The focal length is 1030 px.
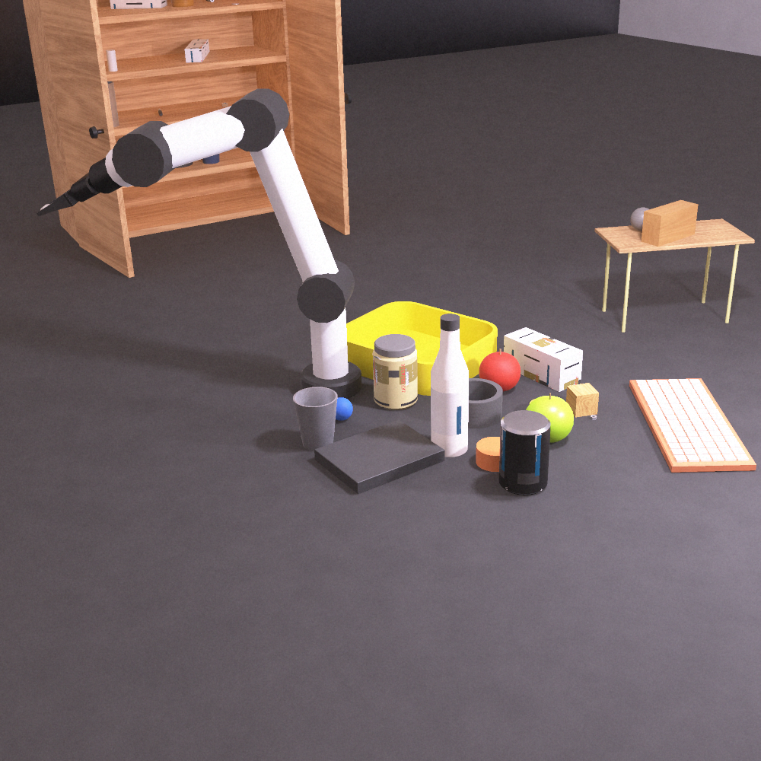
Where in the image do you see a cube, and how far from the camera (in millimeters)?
(582, 399), 1748 millimeters

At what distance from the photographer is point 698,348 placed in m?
1.997

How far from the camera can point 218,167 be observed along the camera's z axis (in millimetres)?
2761

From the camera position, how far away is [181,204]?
292.2 cm

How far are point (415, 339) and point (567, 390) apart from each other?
15.59 inches

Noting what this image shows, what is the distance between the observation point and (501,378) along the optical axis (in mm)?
1814

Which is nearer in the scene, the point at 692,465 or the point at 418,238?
the point at 692,465

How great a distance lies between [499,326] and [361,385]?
0.384m

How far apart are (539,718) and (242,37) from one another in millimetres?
2268

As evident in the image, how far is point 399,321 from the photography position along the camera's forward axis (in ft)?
6.896

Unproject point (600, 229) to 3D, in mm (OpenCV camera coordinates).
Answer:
(450, -310, 2102)

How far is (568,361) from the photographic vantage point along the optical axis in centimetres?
183.3

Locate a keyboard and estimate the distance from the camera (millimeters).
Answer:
[690,426], 1686 millimeters

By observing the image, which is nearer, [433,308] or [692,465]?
[692,465]

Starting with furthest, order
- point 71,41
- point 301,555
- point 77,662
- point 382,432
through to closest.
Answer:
point 71,41 → point 382,432 → point 301,555 → point 77,662

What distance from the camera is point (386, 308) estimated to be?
2.072 meters

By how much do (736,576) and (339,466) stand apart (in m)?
0.598

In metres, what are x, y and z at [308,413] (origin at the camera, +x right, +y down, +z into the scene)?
(-0.115, 0.053, 1.640)

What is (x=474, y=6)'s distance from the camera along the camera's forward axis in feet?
17.495
